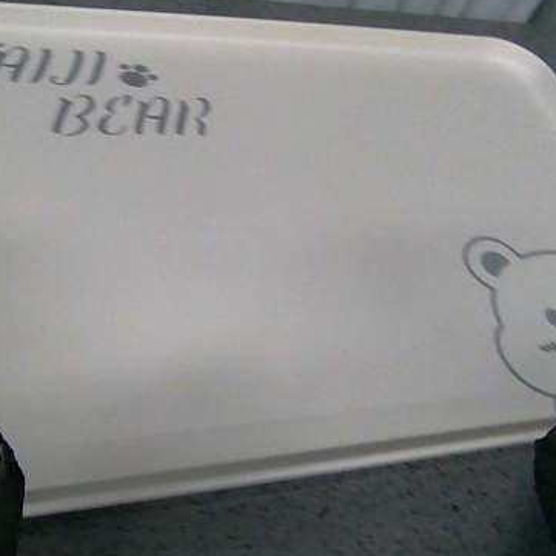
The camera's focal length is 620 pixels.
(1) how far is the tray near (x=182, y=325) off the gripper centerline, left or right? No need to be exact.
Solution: 2 cm left
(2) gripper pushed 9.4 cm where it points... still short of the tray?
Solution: yes
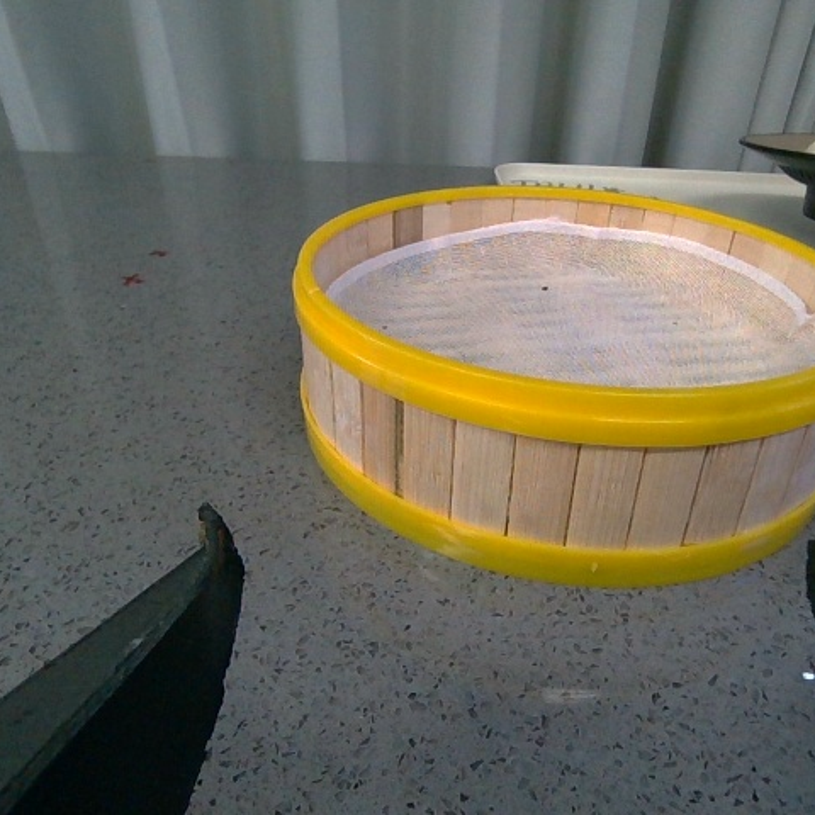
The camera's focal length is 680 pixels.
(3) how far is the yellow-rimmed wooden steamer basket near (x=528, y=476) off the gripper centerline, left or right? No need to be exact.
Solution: 1 cm right
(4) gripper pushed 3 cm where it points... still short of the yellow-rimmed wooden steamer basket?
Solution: yes
